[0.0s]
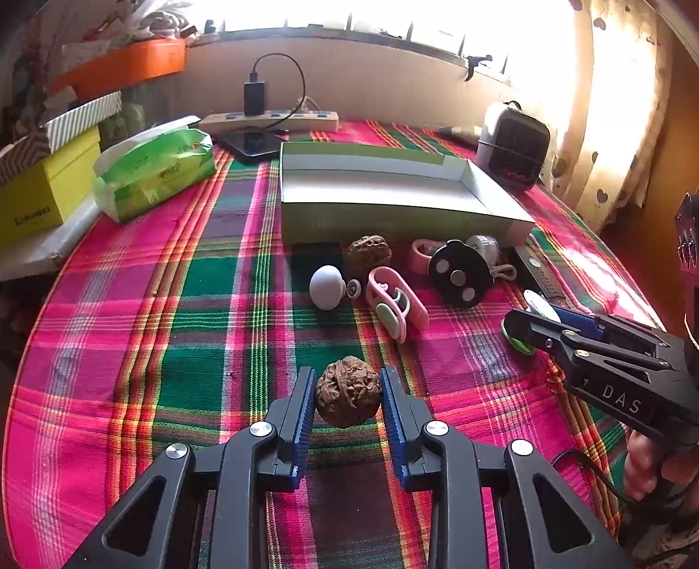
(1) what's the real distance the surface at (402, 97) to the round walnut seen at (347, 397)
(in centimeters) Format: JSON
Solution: {"result_cm": 68}
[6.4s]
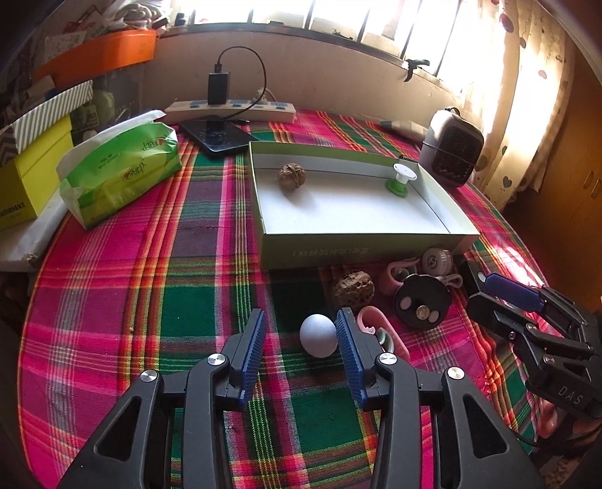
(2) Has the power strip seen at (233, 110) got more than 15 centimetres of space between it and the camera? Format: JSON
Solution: {"result": true}
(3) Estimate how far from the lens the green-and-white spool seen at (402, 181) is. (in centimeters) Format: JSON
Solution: {"result_cm": 26}
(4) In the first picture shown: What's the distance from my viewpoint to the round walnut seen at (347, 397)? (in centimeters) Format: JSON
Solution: {"result_cm": 10}
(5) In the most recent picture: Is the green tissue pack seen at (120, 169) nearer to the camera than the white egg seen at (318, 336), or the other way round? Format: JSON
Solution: {"result": "white egg"}
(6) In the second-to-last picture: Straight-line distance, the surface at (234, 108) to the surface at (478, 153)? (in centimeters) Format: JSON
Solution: {"result_cm": 51}
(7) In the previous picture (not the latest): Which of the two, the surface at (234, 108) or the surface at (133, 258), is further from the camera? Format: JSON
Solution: {"result": "surface at (234, 108)"}
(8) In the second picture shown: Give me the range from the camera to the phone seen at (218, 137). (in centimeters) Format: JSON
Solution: {"result_cm": 28}
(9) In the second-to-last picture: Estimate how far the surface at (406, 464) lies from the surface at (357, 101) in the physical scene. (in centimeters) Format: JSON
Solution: {"result_cm": 68}
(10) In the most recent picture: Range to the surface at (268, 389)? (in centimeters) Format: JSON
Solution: {"result_cm": 11}
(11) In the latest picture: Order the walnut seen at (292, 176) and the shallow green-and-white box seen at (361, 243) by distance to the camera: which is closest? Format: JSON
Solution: {"result": "shallow green-and-white box"}
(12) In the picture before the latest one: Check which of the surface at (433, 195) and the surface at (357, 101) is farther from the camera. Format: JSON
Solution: {"result": "surface at (357, 101)"}
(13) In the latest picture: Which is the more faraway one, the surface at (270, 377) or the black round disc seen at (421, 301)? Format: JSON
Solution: {"result": "black round disc seen at (421, 301)"}
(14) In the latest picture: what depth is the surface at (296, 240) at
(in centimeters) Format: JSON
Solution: {"result_cm": 15}
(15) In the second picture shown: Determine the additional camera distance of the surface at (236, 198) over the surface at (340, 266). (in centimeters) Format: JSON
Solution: {"result_cm": 3}
